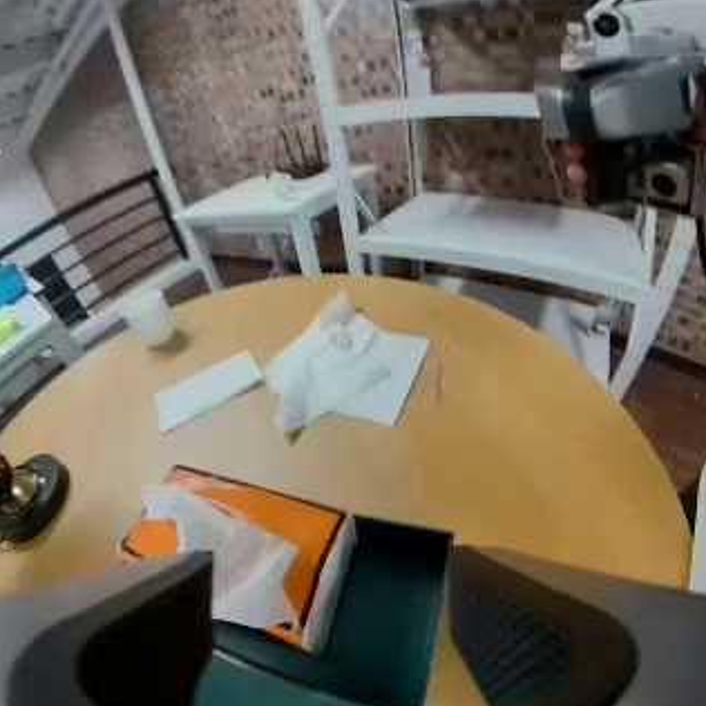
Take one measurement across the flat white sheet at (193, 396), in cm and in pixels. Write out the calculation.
Real size ≈ 15.4 cm
Edge pixels: (157, 415), (257, 365)
Apparent size = √((257 − 157)² + (415 − 365)²) = 112 px
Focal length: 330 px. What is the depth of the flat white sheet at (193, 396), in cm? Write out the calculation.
Depth = focal length × real size / apparent size = 330 × 15.4 / 112 = 45.4 cm
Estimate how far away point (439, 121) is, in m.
1.18
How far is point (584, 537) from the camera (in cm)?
22.0
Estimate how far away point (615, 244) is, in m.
0.81
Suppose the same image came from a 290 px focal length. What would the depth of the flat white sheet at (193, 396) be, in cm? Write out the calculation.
Depth = focal length × real size / apparent size = 290 × 15.4 / 112 = 39.9 cm
